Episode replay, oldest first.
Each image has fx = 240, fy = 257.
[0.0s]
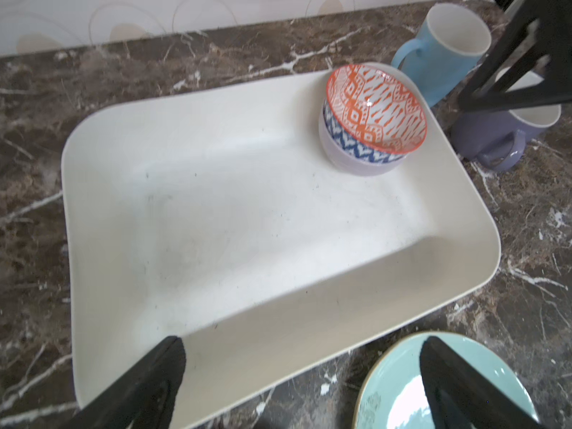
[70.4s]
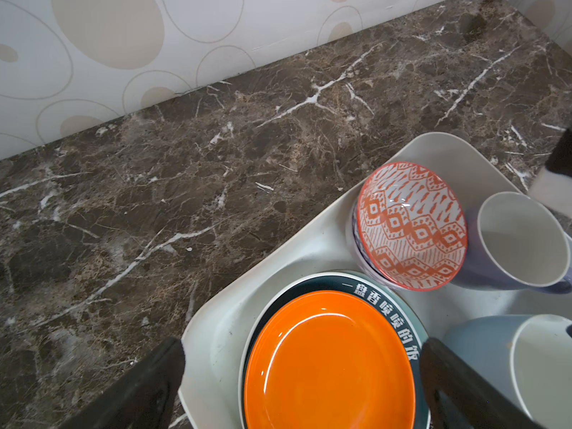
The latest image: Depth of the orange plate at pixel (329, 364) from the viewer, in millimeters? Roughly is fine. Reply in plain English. About 223 millimeters.
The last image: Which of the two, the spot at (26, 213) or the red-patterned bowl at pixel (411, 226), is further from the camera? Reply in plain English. The spot at (26, 213) is further away.
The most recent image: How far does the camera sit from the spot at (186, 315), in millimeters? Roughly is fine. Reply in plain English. 277 millimeters, roughly.
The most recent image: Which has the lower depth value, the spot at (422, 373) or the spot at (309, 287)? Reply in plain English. It looks like the spot at (422, 373) is nearer.
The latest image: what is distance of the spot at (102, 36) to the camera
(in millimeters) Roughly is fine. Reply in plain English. Its depth is about 302 millimeters.
